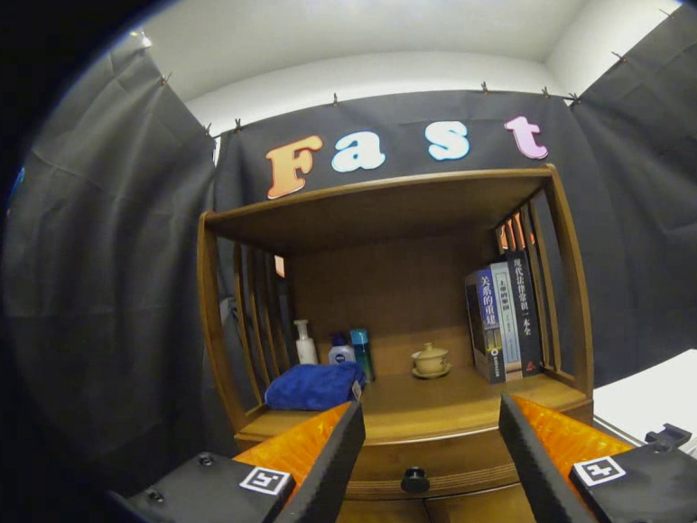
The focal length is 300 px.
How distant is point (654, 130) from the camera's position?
632mm

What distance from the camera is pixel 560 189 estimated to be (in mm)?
378

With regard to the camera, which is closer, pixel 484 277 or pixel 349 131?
pixel 484 277

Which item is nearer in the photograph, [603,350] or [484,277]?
[484,277]

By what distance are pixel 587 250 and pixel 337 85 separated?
1.71 metres

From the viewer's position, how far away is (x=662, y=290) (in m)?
0.71

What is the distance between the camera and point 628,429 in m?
0.28

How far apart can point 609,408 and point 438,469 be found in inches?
18.76

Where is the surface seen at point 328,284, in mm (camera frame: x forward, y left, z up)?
(860, 61, -74)

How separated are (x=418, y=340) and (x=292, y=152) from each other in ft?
3.83

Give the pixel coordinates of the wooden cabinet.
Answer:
(577, 309)

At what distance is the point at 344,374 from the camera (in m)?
0.63

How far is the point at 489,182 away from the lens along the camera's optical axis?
41.7 centimetres

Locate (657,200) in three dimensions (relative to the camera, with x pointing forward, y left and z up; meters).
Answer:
(0.735, -1.310, 0.375)

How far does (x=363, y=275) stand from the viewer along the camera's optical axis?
839 mm

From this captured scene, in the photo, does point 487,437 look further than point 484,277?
No

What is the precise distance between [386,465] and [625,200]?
154.4 centimetres

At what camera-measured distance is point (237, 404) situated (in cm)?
45.4
